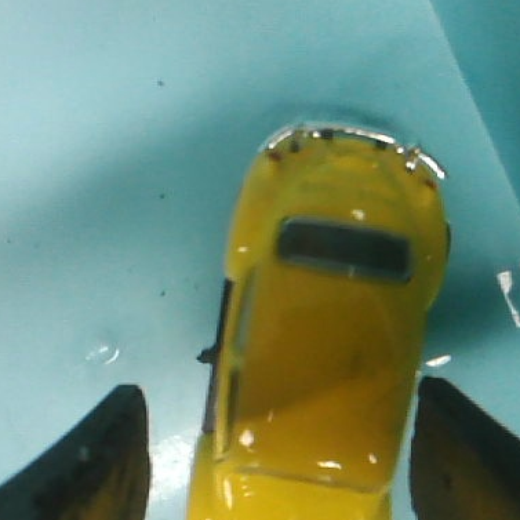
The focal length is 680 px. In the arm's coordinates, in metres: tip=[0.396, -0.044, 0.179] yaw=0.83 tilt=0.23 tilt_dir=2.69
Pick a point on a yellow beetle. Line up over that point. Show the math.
Yellow beetle: pixel (338, 242)
Where the gripper would land: (274, 438)
Offset right in the picture: about 0.010 m
Offset up in the picture: about 0.038 m
Picture right, in the arm's axes = (cos(yaw), sin(yaw)) = (cos(0.83), sin(0.83)) = (0.675, 0.738)
Picture up, in the arm's axes = (-sin(yaw), cos(yaw)) = (-0.738, 0.675)
Move = offset right * picture right + offset up * picture up = 0.010 * (0.675, 0.738) + 0.038 * (-0.738, 0.675) = (-0.021, 0.033) m
Target = tip + move = (0.396, -0.044) + (-0.021, 0.033) = (0.375, -0.011) m
Distance to move = sqrt((-0.021)^2 + 0.033^2) = 0.039 m
Already lined up (within 0.02 m)? 0.039 >= 0.02, so no
